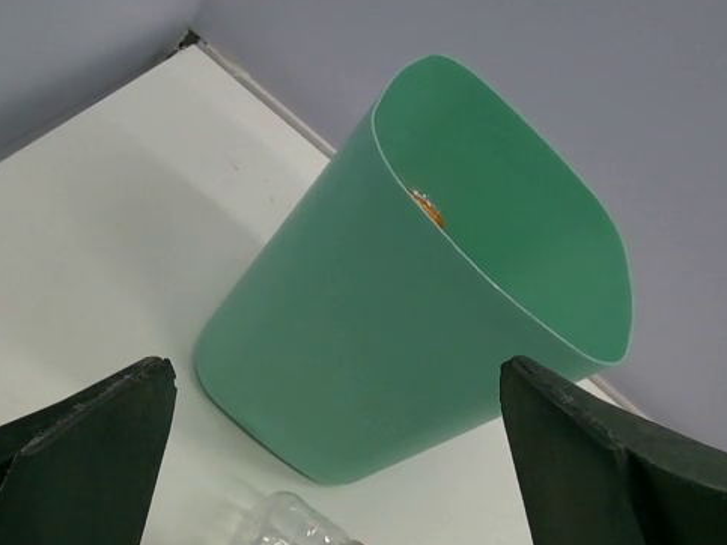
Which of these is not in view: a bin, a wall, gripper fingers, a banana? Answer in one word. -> Banana
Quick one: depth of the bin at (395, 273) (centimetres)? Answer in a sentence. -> The estimated depth of the bin at (395, 273) from the camera is 30.6cm.
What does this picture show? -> It shows a green open-topped bin on a white surface by a wall, seen between two dark gripper fingers with a clear object partly in view below.
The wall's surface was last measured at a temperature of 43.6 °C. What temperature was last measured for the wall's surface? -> The wall's surface was last measured at 43.6 °C.
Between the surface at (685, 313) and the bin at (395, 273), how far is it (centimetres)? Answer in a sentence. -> The actual distance between the bin at (395, 273) and the surface at (685, 313) is close to 63.3cm.
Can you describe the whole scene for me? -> A green bin with an open top stands on a white surface near a pale greyish wall, with a bit of something orange-brown showing just inside its rim. Two dark gripper fingers reach in from the lower corners. Between them, at the bottom edge, part of a clear, shiny object is visible.
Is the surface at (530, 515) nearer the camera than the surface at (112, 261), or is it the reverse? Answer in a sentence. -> Comparing how far the surface at (530, 515) and the surface at (112, 261) are from the camera, the nearer is the surface at (530, 515).
